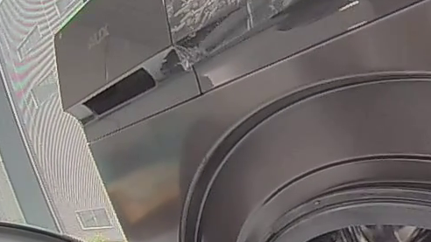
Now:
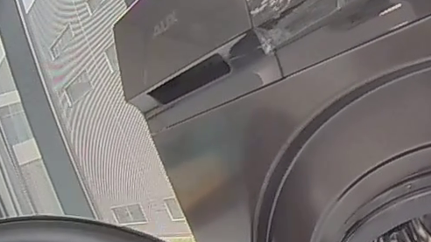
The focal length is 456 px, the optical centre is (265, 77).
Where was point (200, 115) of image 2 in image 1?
[128, 127]
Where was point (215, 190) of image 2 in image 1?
[157, 199]
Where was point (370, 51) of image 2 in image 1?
[277, 72]
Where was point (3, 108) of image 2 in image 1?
out of view
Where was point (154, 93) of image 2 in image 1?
[89, 104]
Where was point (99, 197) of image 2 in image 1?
[60, 202]
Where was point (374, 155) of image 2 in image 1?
[286, 172]
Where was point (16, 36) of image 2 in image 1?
out of view
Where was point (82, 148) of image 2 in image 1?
[44, 151]
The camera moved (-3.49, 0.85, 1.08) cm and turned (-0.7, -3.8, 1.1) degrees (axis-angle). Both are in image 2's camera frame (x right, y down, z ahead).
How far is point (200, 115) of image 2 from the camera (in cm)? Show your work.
Match in image 1: (128, 127)
Lens distortion: small
Without the rotation = (128, 127) rotated by (0.7, 3.8, -1.1) degrees = (161, 123)
Shift in x = 161 - 200 = -39 px
Pixels from centre = 161 - 265 = -104 px
Depth = (focal length * move right - pixels from centre * move ahead) / shift = (456 * (-3.49) - (-104) * 1.08) / (-39) = (-1591.44 - (-112.32)) / (-39) = -1479.12 / (-39) = 37.9 cm
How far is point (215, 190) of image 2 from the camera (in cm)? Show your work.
Match in image 1: (157, 199)
Lens distortion: too large to triangulate
Depth by eye ≈ 40.0 cm
